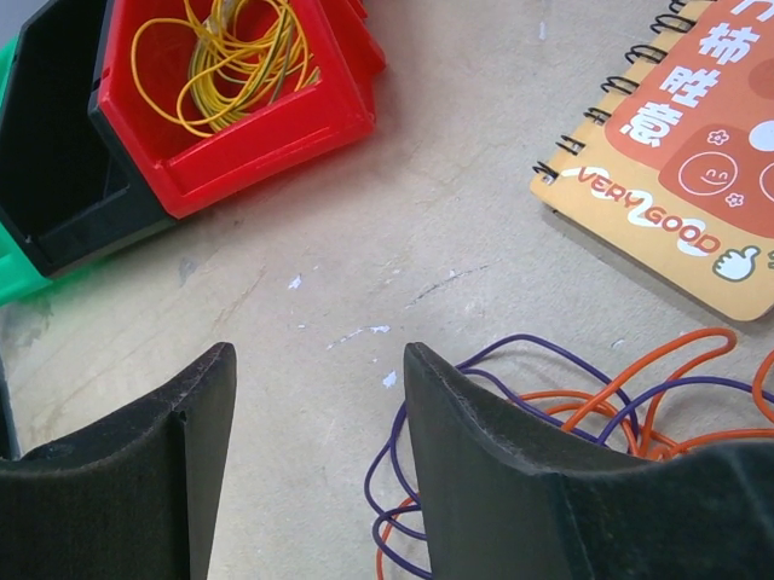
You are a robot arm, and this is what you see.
the spiral notebook distance from viewpoint = 158 mm
remaining TCP advance to the black bin @ (67, 193) = 195 mm
the black bin @ (67, 193) left-right relation to gripper = left
